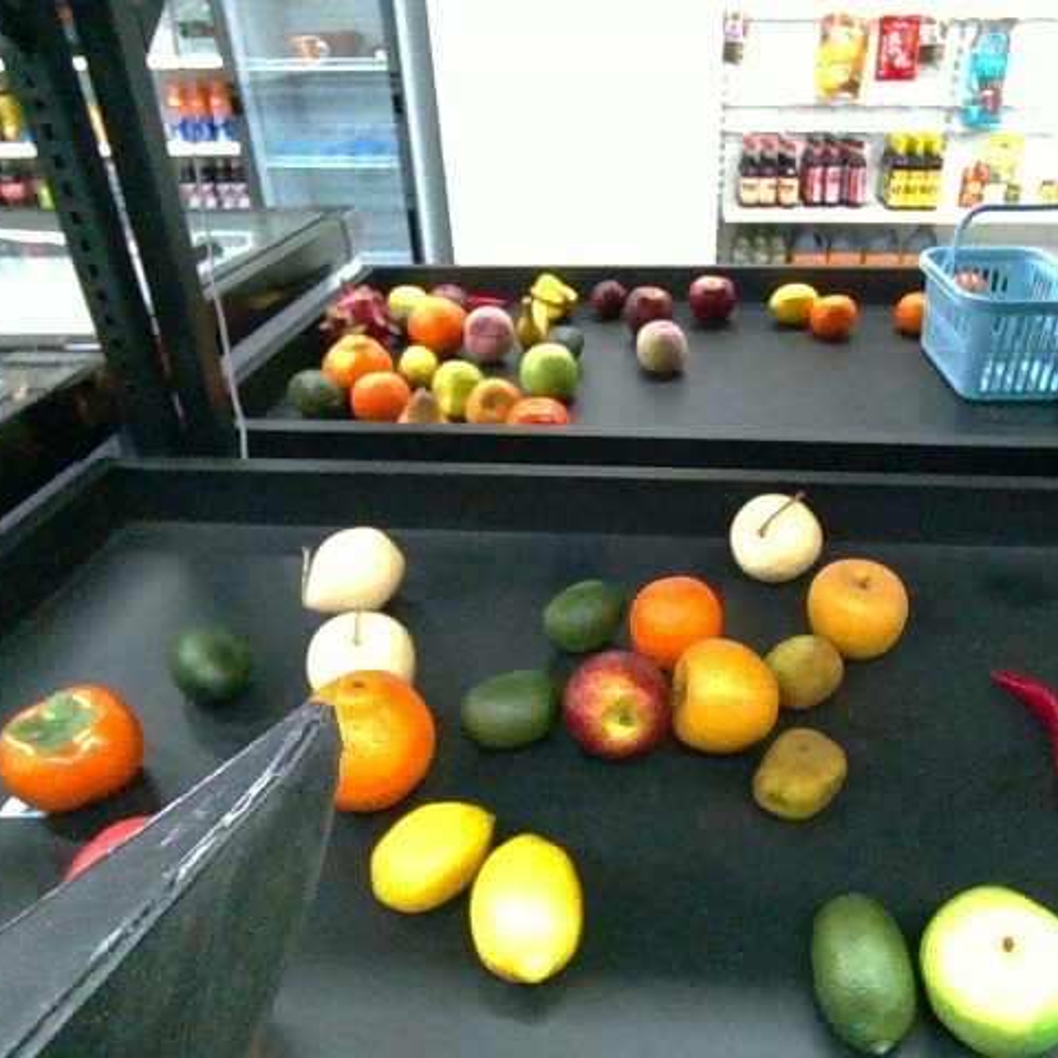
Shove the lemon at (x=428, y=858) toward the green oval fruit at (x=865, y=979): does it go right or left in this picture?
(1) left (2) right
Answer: 2
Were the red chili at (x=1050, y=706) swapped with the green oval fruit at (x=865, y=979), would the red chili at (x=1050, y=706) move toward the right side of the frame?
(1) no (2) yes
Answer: 1
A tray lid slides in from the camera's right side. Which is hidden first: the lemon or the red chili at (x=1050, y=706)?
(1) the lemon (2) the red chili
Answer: 2
